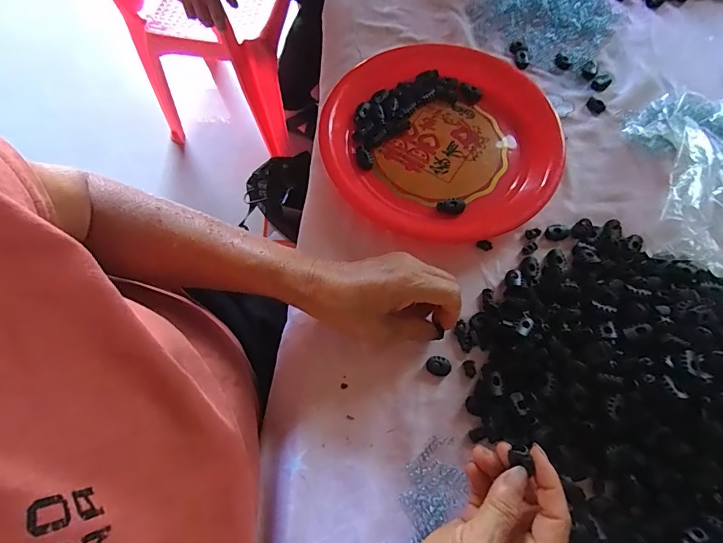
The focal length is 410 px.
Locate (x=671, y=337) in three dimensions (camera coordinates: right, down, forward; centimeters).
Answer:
(25.4, 5.4, 33.6)

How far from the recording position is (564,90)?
0.498m

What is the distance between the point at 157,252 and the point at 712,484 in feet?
1.552

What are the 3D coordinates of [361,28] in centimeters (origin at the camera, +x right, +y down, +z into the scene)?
(0.0, -31.5, 53.4)

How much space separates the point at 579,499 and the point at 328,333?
0.820ft

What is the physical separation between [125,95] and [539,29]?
1.415m

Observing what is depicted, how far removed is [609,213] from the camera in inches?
17.11

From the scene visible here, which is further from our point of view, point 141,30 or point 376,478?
point 141,30

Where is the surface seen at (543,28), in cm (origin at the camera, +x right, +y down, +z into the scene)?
(23.3, -30.9, 52.3)

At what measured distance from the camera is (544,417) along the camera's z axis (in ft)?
1.109

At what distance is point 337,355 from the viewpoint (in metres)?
0.386

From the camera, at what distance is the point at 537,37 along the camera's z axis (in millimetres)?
522

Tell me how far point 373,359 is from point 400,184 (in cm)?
19.0

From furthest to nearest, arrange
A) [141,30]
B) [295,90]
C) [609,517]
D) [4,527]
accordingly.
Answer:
1. [295,90]
2. [141,30]
3. [609,517]
4. [4,527]

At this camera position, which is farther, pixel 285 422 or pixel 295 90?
pixel 295 90

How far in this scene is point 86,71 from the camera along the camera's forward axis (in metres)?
1.359

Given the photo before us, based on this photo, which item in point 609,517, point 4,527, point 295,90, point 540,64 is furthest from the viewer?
point 295,90

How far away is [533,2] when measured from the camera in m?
0.535

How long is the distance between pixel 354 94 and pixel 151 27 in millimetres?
593

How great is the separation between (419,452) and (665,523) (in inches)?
7.45

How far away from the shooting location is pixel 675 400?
32.1 cm

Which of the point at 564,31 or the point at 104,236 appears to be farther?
the point at 564,31

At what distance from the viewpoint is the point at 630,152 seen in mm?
463
